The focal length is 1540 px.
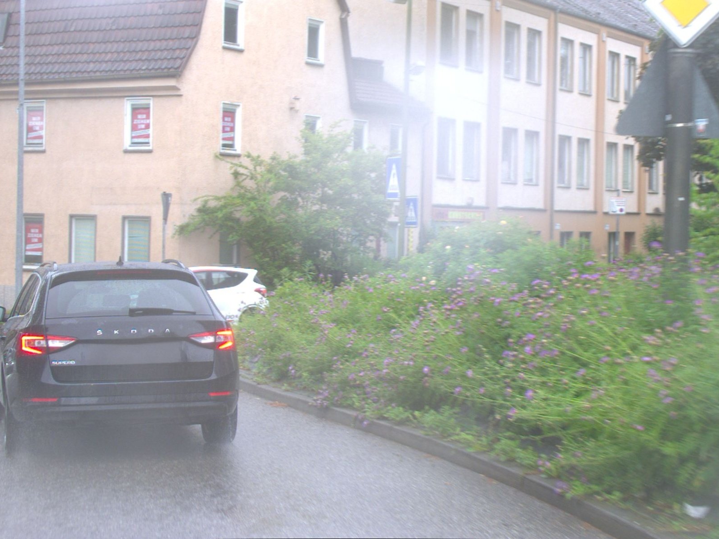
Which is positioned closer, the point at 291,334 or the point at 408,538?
the point at 408,538

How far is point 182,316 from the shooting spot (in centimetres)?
1074

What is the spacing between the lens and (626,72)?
64110 mm

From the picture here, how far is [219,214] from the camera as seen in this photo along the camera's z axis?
128 ft

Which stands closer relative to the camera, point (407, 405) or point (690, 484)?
point (690, 484)

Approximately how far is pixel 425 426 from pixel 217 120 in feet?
92.1

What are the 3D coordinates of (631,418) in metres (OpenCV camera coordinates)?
(1.48, 0.81, 8.43)

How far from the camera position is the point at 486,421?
37.7 feet

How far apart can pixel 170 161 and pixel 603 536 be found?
31745 millimetres

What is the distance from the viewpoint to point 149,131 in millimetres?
39571

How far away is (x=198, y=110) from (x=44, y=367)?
28.5 meters

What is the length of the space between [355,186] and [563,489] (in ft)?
102

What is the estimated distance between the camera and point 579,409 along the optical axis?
878cm

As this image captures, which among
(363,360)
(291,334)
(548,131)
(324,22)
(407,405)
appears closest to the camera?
(407,405)

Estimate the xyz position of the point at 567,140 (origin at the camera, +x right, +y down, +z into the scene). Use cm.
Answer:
(784, -482, 5808)

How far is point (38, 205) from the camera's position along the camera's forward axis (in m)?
41.3

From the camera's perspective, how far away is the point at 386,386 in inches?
533

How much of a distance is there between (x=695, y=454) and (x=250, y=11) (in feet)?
123

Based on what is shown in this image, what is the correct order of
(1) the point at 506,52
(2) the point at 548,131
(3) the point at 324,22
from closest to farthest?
(3) the point at 324,22 < (1) the point at 506,52 < (2) the point at 548,131

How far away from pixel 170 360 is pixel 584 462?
345 centimetres

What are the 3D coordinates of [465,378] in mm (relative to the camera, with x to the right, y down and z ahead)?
(795, 810, 11537)

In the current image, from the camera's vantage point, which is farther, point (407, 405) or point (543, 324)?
point (407, 405)

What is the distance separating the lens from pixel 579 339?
970 cm
